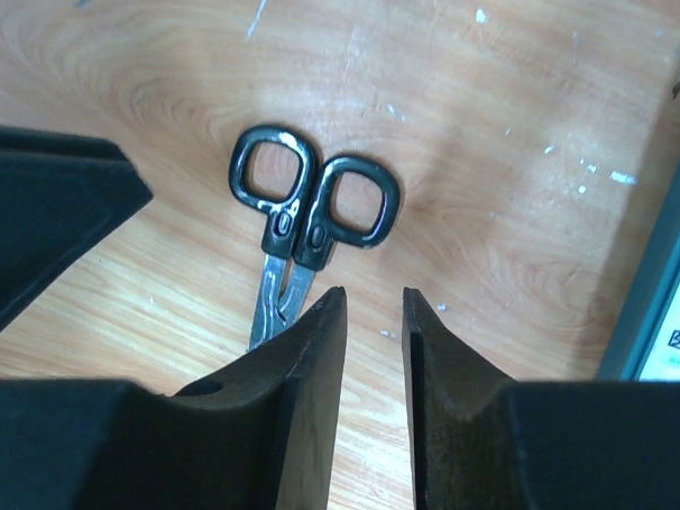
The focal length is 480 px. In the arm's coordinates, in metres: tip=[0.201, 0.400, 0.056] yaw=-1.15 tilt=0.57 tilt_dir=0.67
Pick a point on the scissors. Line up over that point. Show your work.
Scissors: pixel (303, 228)
Spot straight below the gripper: (392, 260)
Gap right in the image ~ -0.033 m
Gap up in the image ~ 0.012 m
Image right, in the arm's axes = (cos(yaw), sin(yaw)) = (cos(-1.15), sin(-1.15)) = (0.408, -0.913)
Image up, in the arm's axes = (-sin(yaw), cos(yaw)) = (0.913, 0.408)
Move = gap right * image right + gap up * image up = -0.033 * (0.408, -0.913) + 0.012 * (0.913, 0.408) = (-0.003, 0.035) m
New position = tip + move = (0.201, 0.400) + (-0.003, 0.035) = (0.198, 0.435) m
Distance to move = sqrt((-0.003)**2 + 0.035**2) = 0.035 m
Lined up to begin with (within 0.02 m)? 0.035 >= 0.02, so no
